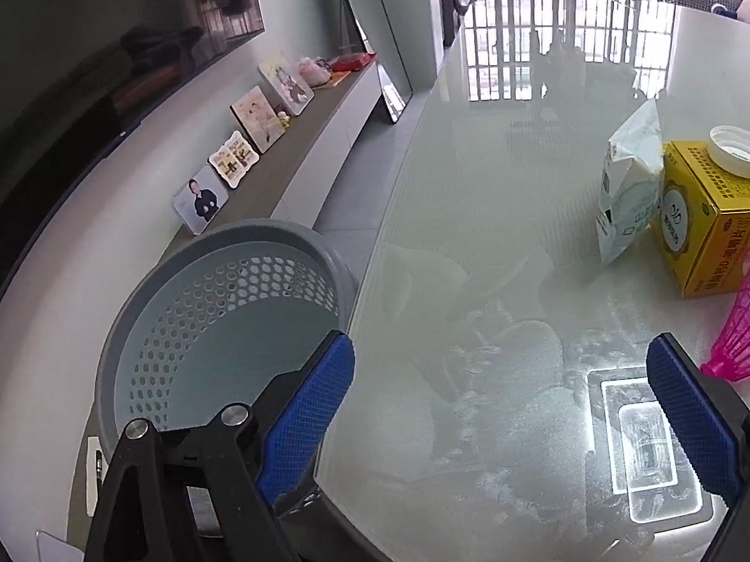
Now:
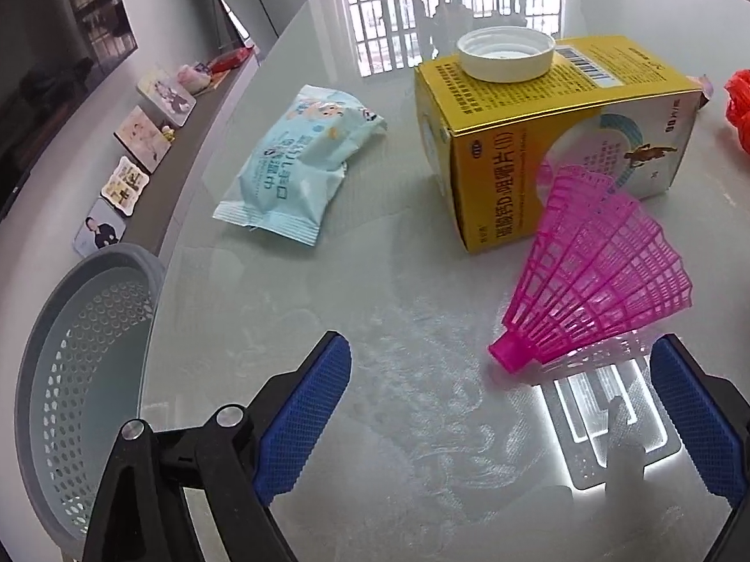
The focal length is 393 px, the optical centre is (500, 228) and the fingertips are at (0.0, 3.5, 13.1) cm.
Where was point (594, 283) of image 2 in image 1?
out of view
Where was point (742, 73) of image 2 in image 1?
out of view
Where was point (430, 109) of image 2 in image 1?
[687, 183]
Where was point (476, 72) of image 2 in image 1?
[724, 164]
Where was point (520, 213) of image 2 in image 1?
[727, 274]
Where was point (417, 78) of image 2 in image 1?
[672, 153]
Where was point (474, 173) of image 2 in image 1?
[718, 241]
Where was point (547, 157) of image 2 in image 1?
out of view
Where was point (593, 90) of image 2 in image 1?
out of view
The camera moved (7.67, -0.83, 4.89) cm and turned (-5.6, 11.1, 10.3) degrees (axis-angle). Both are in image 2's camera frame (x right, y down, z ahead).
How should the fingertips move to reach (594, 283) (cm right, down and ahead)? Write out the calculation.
In image 1: out of view, so can't triangulate
Depth by eye ~ 12.6 cm
Right of the camera = (x - centre x) * depth / focal length = (594 - 500) * 12.6 / 393 = 3.0 cm
Down from the camera = (y - centre y) * depth / focal length = (283 - 228) * 12.6 / 393 = 1.8 cm
Offset = (right, down, depth) - fingertips = (3.0, 1.8, 12.6) - (0.0, 3.5, 13.1) = (3.0, -1.7, -0.5) cm
If I closed now, would that point be between the fingertips? maybe
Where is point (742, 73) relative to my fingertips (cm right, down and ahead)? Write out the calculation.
In image 1: out of view, so can't triangulate
Depth by eye ~ 21.4 cm
Right of the camera ~ 16.4 cm
Down from the camera ~ -10.5 cm
Offset = (right, down, depth) - fingertips = (16.4, -10.5, 21.4) - (0.0, 3.5, 13.1) = (16.4, -14.0, 8.3) cm
If I closed now, would that point be between the fingertips? no
